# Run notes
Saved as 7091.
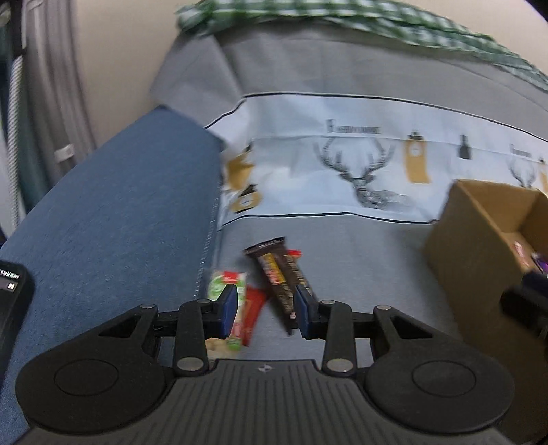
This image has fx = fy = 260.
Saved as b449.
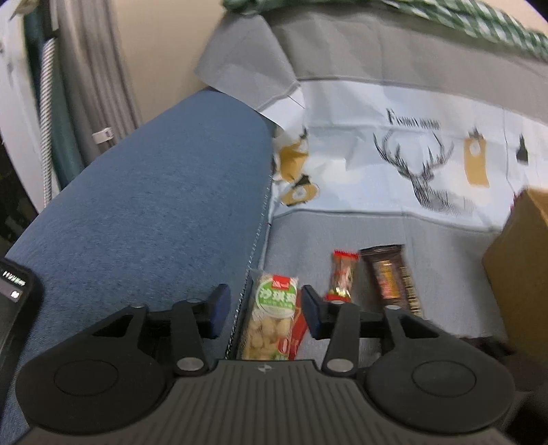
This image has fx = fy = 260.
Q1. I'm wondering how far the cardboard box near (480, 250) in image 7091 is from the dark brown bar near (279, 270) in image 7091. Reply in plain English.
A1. The actual distance between the dark brown bar near (279, 270) in image 7091 and the cardboard box near (480, 250) in image 7091 is close to 0.242 m.

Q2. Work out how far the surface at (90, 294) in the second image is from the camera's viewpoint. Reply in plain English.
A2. The range from the camera to the surface at (90, 294) in the second image is 0.104 m.

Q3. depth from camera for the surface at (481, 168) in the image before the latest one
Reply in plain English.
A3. The z-distance from the camera to the surface at (481, 168) in the image before the latest one is 0.482 m.

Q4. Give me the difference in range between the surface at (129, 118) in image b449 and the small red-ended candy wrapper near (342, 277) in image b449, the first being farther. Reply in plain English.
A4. The range offset of the surface at (129, 118) in image b449 beyond the small red-ended candy wrapper near (342, 277) in image b449 is 0.390 m.

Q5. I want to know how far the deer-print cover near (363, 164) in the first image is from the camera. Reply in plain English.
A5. Along the camera's viewing axis, the deer-print cover near (363, 164) in the first image is 0.511 m out.

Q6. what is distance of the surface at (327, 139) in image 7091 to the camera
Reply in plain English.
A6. The surface at (327, 139) in image 7091 is at a depth of 0.492 m.

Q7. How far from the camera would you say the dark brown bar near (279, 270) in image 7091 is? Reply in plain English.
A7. The dark brown bar near (279, 270) in image 7091 has a depth from the camera of 0.290 m.

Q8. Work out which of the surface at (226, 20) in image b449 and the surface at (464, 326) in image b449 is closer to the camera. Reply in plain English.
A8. Between the surface at (226, 20) in image b449 and the surface at (464, 326) in image b449, the one closer to the camera is the surface at (464, 326) in image b449.

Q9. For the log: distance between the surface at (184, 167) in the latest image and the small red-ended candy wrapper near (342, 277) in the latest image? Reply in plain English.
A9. As the crow flies, the surface at (184, 167) in the latest image to the small red-ended candy wrapper near (342, 277) in the latest image is 0.200 m.

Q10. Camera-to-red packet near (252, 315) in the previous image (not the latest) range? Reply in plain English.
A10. The camera depth at the red packet near (252, 315) in the previous image (not the latest) is 0.276 m.

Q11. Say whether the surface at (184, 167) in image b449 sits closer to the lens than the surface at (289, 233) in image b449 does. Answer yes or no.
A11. Yes.

